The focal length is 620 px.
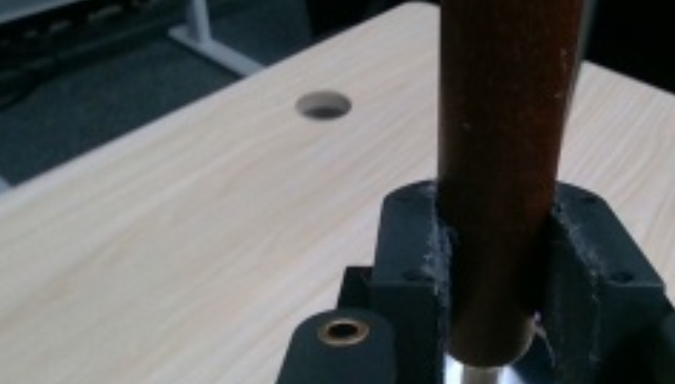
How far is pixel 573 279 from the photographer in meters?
0.080

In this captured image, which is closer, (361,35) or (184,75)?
(361,35)

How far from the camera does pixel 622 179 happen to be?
479 mm

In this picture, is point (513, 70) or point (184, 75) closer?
point (513, 70)

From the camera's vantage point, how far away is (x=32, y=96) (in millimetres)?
1893

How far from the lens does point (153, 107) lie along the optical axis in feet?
6.049

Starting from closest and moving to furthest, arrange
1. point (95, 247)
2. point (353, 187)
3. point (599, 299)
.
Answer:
point (599, 299) < point (95, 247) < point (353, 187)

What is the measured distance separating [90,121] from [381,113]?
142.9cm

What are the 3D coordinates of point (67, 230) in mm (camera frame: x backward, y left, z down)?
(-446, 178, 26)

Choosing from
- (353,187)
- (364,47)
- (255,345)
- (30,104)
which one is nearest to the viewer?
(255,345)

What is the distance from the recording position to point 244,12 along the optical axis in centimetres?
231.4

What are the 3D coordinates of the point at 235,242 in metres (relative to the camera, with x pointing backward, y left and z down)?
(-0.434, 0.066, 0.034)

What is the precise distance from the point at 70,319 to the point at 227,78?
1.634m

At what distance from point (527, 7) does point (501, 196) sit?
1.05 inches

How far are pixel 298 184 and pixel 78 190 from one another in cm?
15.7

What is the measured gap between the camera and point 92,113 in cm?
182.2

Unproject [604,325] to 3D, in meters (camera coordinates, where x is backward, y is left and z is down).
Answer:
(-0.071, -0.032, 0.016)

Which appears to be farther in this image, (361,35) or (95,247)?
(361,35)

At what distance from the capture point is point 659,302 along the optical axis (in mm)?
69

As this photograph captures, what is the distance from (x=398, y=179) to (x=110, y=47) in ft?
6.124

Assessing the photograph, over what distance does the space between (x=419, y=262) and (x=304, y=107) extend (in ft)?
1.625

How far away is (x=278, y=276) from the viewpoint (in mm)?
410

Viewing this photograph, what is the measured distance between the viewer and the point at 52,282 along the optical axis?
0.411m
